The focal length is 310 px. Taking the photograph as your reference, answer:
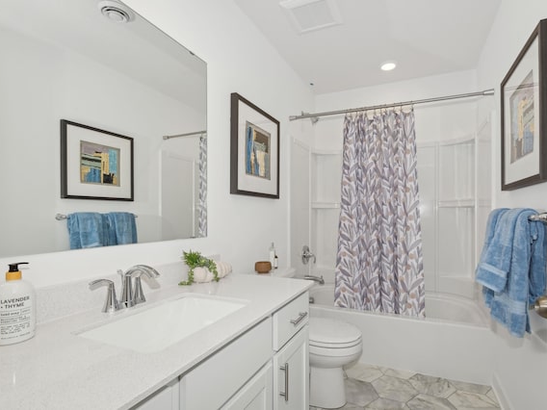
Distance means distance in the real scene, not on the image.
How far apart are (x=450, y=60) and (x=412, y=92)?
1.44ft

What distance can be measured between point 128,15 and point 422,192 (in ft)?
9.14

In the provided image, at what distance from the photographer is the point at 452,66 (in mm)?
2651

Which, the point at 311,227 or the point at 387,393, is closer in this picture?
the point at 387,393

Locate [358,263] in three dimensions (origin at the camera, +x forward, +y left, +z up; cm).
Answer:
(254, -71, -48)

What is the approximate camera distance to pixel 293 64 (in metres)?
2.67

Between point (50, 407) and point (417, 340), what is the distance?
2.19 meters

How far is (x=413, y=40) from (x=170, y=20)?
5.75ft

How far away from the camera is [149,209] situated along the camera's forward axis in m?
1.34

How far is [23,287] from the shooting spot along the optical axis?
2.66ft

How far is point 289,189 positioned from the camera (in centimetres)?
267

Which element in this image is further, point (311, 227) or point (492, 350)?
point (311, 227)

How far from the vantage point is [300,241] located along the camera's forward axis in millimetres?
2902

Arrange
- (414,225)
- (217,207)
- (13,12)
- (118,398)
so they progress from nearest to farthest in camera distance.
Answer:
(118,398) < (13,12) < (217,207) < (414,225)

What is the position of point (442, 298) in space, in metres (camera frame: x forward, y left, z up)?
(2.79, -1.55, -0.86)

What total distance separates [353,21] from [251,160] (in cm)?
115

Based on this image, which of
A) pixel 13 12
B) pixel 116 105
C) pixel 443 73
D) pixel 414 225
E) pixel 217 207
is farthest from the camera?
pixel 443 73

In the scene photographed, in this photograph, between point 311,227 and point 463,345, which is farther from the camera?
point 311,227

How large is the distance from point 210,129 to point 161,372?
1.29 metres

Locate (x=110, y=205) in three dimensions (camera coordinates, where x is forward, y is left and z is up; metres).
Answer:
(1.17, 0.60, 0.00)

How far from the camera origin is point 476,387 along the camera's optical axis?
1950mm

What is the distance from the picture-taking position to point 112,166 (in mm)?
1175

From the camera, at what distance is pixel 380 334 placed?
7.36 ft
